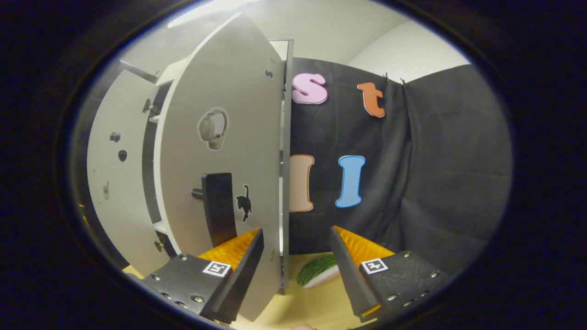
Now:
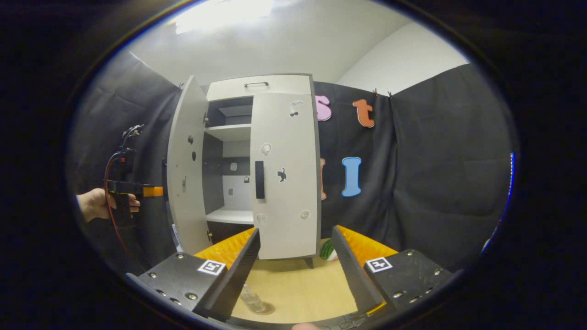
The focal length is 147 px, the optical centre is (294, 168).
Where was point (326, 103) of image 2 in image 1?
[321, 83]
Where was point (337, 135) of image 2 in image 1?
[335, 125]
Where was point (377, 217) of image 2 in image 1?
[377, 233]
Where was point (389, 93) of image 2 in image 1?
[402, 80]
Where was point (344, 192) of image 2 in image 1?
[338, 202]
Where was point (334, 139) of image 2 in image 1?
[329, 129]
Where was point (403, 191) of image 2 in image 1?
[413, 203]
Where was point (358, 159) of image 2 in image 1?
[361, 159]
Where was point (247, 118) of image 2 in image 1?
hidden
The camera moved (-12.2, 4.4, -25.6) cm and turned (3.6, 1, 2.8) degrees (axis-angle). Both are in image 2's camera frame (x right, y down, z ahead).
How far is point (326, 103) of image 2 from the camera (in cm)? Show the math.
Same point in image 1: (321, 83)
Lens distortion: too large to triangulate
Estimated depth ≈ 96.7 cm
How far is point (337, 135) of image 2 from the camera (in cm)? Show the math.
Same point in image 1: (335, 125)
Lens distortion: too large to triangulate
Estimated depth ≈ 97.4 cm
